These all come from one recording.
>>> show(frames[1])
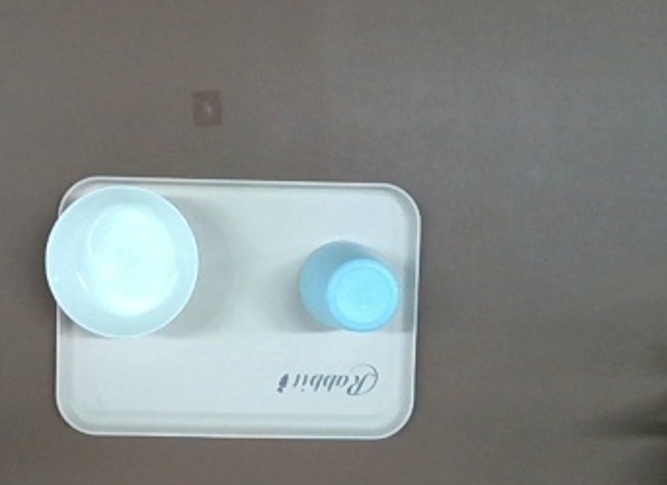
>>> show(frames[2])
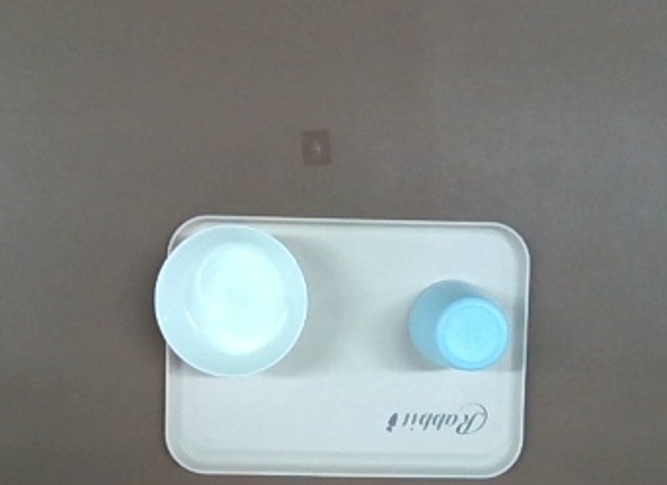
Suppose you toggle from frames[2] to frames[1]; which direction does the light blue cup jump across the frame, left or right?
Left.
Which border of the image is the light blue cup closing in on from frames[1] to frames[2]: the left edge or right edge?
Right edge.
